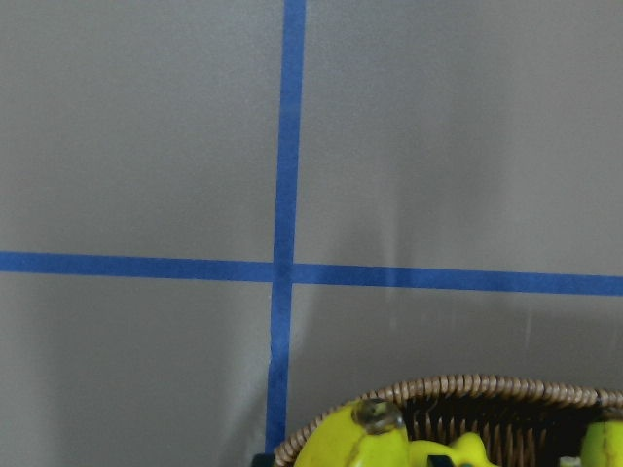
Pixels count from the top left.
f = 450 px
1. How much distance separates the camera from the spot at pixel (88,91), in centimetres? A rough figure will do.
21
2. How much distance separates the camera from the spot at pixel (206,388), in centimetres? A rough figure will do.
23
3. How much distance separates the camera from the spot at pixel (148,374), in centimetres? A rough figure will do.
22
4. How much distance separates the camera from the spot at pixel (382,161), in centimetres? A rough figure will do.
22
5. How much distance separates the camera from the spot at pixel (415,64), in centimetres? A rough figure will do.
21
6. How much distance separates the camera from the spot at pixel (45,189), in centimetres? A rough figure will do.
21
